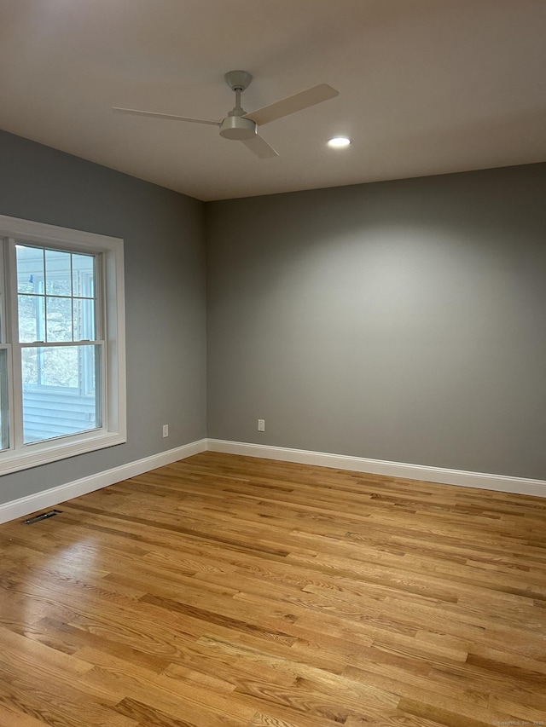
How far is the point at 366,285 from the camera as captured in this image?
471cm

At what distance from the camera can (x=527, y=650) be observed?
218cm

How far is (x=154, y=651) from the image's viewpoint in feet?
7.06

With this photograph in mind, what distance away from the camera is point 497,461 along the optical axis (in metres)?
4.31

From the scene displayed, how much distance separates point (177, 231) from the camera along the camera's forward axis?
5.04 m

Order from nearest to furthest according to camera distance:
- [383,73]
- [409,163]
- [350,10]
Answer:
1. [350,10]
2. [383,73]
3. [409,163]

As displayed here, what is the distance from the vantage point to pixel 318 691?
1922mm

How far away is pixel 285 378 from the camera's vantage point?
5.15 meters

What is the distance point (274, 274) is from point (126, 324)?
1.55 meters

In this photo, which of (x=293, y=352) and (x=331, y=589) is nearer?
(x=331, y=589)

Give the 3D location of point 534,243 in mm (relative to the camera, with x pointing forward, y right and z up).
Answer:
(4102, 2069, 952)

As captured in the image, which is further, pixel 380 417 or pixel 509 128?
pixel 380 417

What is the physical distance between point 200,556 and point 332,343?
2490 mm

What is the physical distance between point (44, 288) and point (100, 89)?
1625mm

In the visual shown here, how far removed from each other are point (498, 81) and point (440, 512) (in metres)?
2.78

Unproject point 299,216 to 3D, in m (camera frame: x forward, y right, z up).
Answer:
(4.98, 0.25, 1.42)

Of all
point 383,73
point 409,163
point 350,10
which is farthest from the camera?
point 409,163

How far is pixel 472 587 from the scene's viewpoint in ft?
8.87

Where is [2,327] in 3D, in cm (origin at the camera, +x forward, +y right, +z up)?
(352, -183, 24)

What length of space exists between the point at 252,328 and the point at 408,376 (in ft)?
5.38

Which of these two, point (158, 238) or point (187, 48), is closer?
point (187, 48)

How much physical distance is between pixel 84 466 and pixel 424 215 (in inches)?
138

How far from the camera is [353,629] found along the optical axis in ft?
7.63
